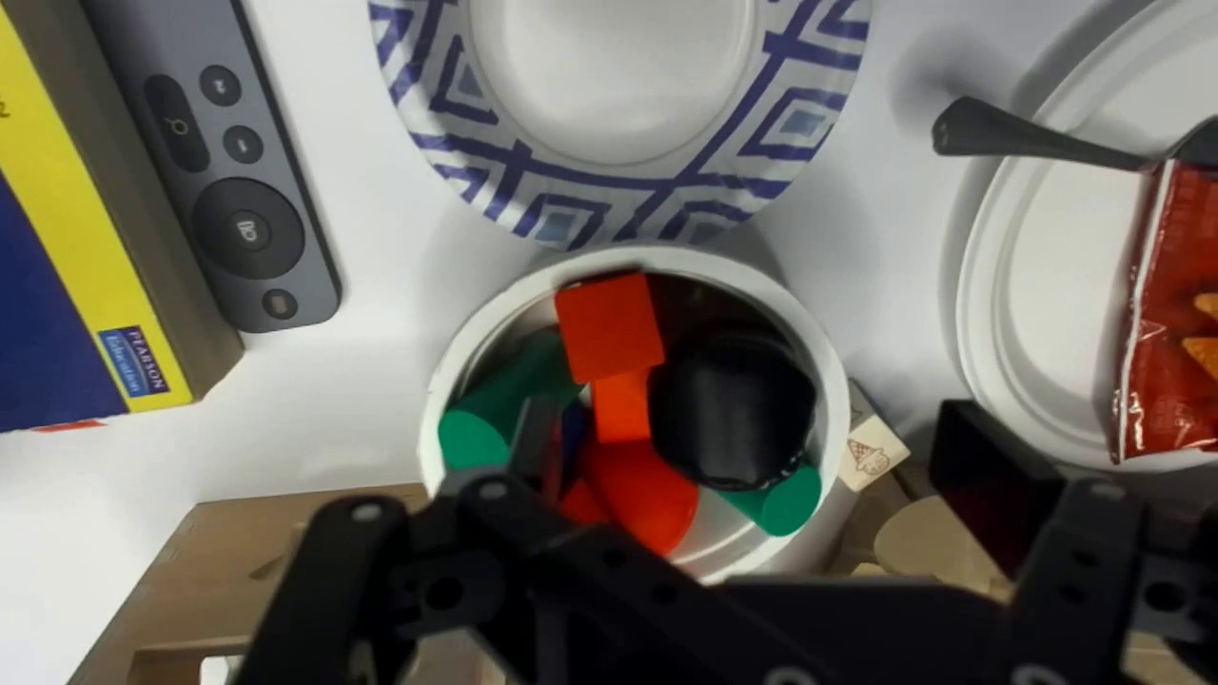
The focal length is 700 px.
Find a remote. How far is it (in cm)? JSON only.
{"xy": [224, 162], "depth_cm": 24.4}
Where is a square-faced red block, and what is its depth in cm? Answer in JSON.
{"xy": [609, 327], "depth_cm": 21.6}
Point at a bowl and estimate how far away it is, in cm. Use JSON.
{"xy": [457, 356], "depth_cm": 23.0}
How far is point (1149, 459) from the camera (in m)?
0.33
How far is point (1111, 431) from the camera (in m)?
0.32
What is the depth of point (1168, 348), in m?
0.30
